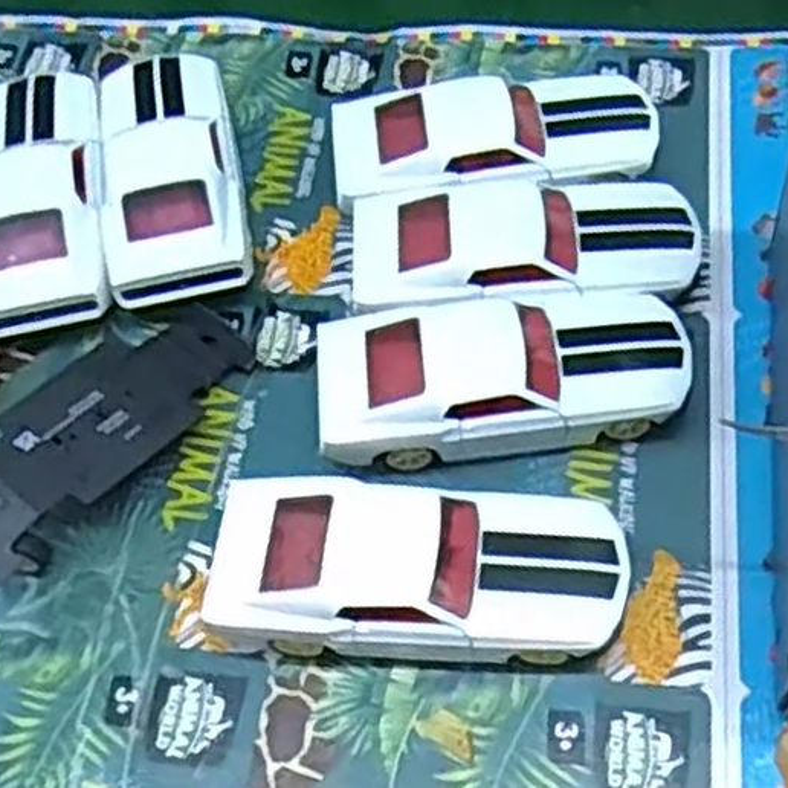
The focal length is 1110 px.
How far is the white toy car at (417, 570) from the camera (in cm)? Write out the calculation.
Edge pixels: (211, 559), (632, 584)
Real span ≈ 13.4 cm
Apparent span = √((632 - 211)² + (584 - 559)²) = 422 px
Distance = focal length × real span / apparent span = 1110 × 13.4 / 422 = 35.2 cm
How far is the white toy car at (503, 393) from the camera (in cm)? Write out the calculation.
Edge pixels: (316, 400), (692, 353)
Real span ≈ 13.4 cm
Apparent span = √((692 - 316)² + (400 - 353)²) = 379 px
Distance = focal length × real span / apparent span = 1110 × 13.4 / 379 = 39.2 cm
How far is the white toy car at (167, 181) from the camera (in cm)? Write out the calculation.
Edge pixels: (151, 57), (184, 299)
Real span ≈ 9.9 cm
Apparent span = √((184 - 151)² + (299 - 57)²) = 244 px
Distance = focal length × real span / apparent span = 1110 × 9.9 / 244 = 45.0 cm
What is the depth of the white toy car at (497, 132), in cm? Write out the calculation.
Edge pixels: (333, 147), (658, 116)
Real span ≈ 13.2 cm
Apparent span = √((658 - 333)² + (147 - 116)²) = 326 px
Distance = focal length × real span / apparent span = 1110 × 13.2 / 326 = 44.9 cm
